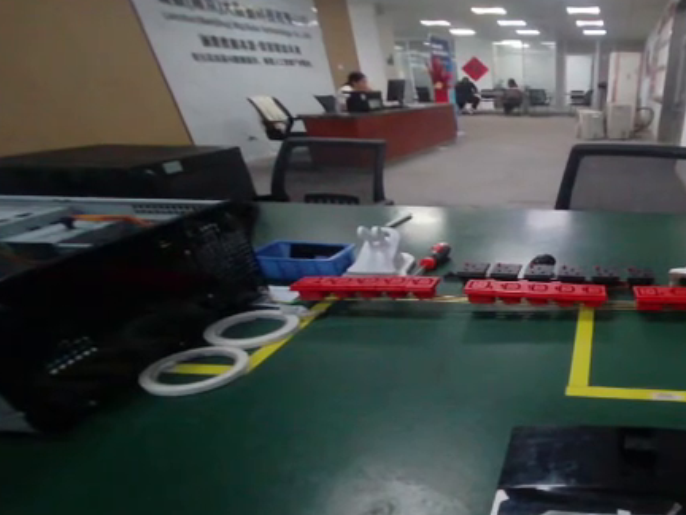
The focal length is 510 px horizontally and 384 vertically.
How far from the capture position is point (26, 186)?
126.4cm

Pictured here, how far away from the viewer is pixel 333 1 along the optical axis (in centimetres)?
788.8

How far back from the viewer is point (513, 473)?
1.181 feet

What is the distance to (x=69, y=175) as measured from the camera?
1265mm

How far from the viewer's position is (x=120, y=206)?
0.89m

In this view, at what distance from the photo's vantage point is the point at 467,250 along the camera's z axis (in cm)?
372.8

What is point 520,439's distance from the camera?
398mm

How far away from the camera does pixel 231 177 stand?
5.124 feet

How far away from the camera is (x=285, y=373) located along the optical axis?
604 mm
